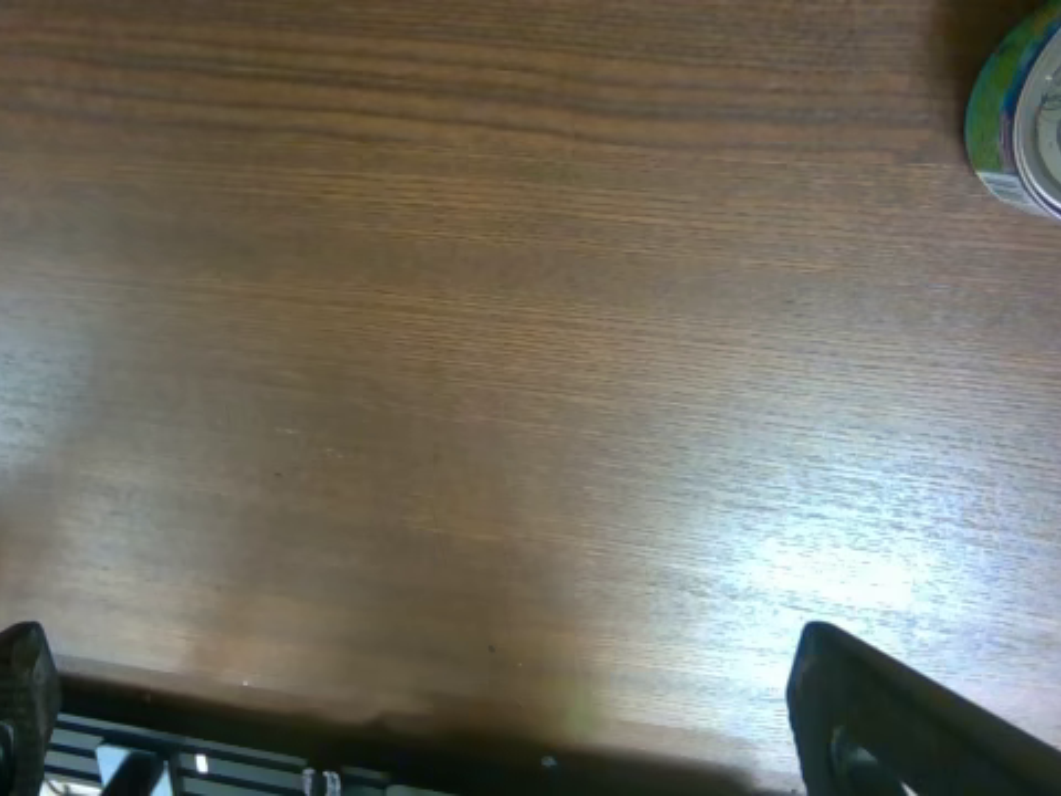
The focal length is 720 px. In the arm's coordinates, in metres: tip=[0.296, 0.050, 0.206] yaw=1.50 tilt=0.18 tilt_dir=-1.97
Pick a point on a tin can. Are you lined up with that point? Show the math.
Tin can: at (1055, 102)
Going straight down, the gripper lands at: (519, 292)
Offset right in the picture ~ 0.157 m
Offset up in the picture ~ 0.072 m
Picture right, in the arm's axes = (cos(yaw), sin(yaw)) = (cos(1.50), sin(1.50)) = (0.071, 0.997)
Picture up, in the arm's axes = (-sin(yaw), cos(yaw)) = (-0.997, 0.071)
Move = offset right * picture right + offset up * picture up = 0.157 * (0.071, 0.997) + 0.072 * (-0.997, 0.071) = (-0.061, 0.162) m
New position = tip + move = (0.296, 0.050) + (-0.061, 0.162) = (0.235, 0.212) m
Length of the move = sqrt((-0.061)**2 + 0.162**2) = 0.173 m
Lined up (within 0.02 m)? 0.173 >= 0.02, so no
